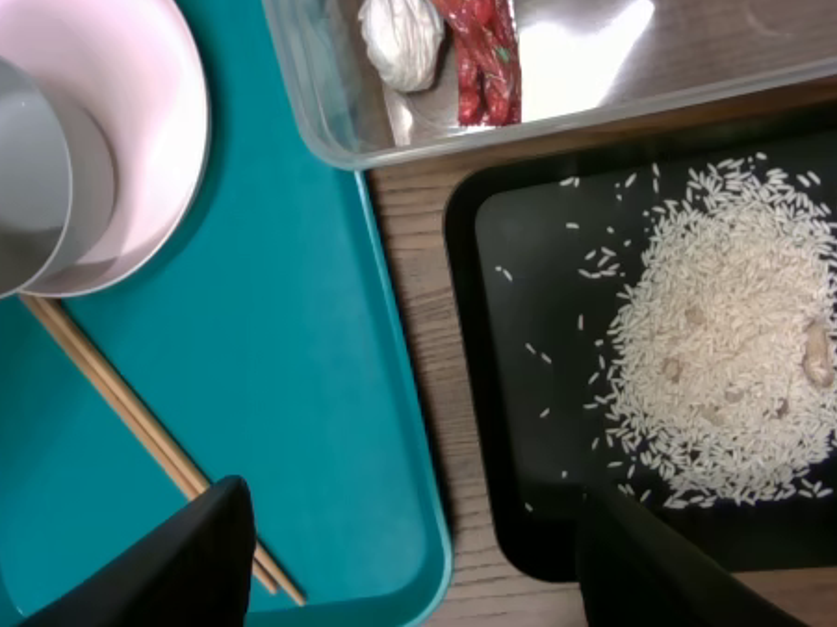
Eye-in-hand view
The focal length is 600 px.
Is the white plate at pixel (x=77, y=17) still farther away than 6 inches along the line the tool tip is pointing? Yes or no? Yes
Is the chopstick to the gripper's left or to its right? left
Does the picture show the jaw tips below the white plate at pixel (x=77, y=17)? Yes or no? Yes
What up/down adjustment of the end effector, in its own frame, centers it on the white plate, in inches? 2.8 up
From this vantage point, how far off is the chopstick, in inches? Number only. 13.2
